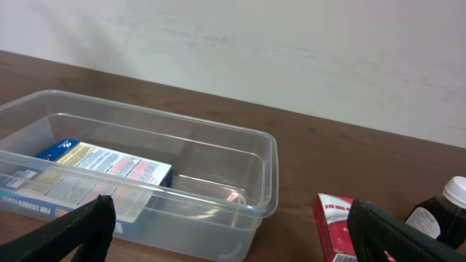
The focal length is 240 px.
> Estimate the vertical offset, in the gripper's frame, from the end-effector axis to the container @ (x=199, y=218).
Estimate: 3.7 inches down.
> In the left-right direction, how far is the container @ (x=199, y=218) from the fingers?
For the container @ (x=199, y=218): 1.1 inches to the left.
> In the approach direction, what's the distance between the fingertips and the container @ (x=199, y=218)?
3.6 inches from the fingertips.
